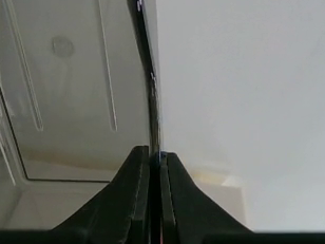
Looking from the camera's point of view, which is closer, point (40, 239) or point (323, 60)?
point (40, 239)

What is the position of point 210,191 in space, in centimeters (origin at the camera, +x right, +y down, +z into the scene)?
(11.0, 15.9, 96.8)

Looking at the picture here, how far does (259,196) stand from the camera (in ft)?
3.372

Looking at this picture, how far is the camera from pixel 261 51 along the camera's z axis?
698 mm

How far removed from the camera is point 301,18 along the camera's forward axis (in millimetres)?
643

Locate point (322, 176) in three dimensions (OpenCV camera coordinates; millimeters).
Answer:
(360, 123, 944)

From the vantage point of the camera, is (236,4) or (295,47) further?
(295,47)

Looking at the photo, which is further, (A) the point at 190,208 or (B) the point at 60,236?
(A) the point at 190,208

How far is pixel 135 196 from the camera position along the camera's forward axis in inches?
3.79

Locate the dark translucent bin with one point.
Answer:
[63,36]

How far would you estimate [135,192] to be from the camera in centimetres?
9.8

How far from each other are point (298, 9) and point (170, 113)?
320mm

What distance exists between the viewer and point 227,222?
84 millimetres

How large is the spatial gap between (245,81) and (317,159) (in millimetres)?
280

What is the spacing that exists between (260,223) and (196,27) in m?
0.648

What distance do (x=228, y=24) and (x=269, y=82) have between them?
15.2 centimetres

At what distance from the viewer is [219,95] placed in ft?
2.576

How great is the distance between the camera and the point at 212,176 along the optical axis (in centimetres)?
98.1
